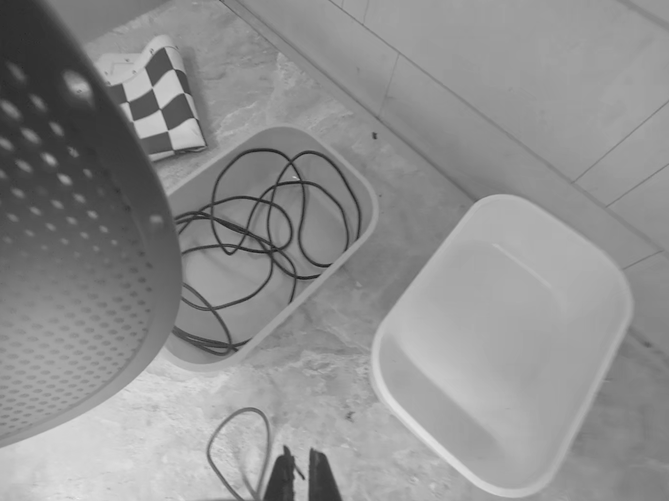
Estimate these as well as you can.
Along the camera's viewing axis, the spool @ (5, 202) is 6.3 cm out.
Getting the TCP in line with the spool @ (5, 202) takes 5.6 cm to the left and 7.3 cm up.
